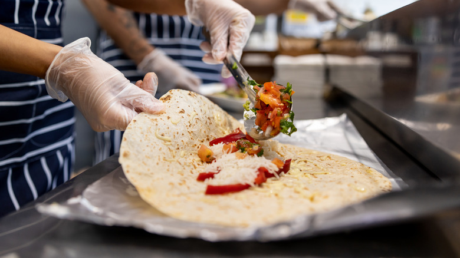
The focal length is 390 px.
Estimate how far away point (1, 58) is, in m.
0.444
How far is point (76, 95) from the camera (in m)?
0.482
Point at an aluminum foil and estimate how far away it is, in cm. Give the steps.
Pixel: (145, 217)
Edges: (42, 211), (399, 179)
Size in pixels = √((399 - 42)² + (211 - 179)²) = 358 px
Physical size ≈ 33.0 cm
Distance = focal length × physical size / size in pixels = 390 × 33.0 / 358 = 35.9 cm
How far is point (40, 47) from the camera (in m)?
0.462
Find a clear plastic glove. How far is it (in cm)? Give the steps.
Pixel: (99, 88)
Edges: (52, 63), (160, 112)
Size in pixels = √((160 - 52)² + (112 - 63)²) = 119 px
Physical size ≈ 14.3 cm
Distance = focal length × physical size / size in pixels = 390 × 14.3 / 119 = 46.9 cm
